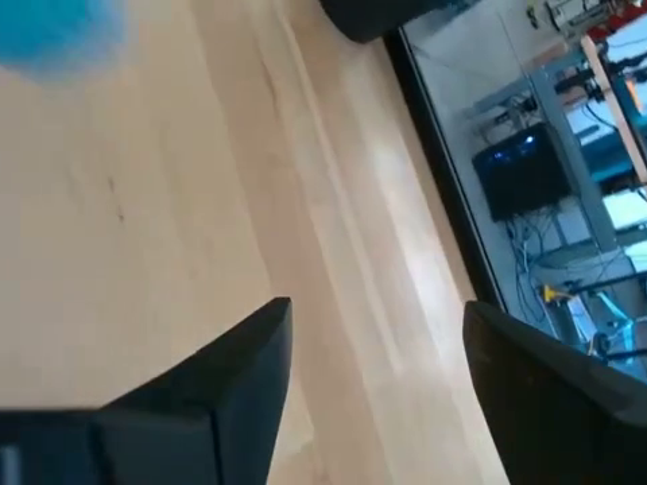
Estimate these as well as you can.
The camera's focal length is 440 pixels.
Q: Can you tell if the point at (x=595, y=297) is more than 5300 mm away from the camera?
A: no
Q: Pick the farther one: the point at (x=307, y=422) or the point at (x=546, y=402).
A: the point at (x=307, y=422)
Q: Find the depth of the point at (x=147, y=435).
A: 42 mm
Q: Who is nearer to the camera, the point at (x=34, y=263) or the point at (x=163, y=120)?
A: the point at (x=34, y=263)
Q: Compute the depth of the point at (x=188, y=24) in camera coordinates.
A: 269 mm
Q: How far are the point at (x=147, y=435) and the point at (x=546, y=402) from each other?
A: 59 mm
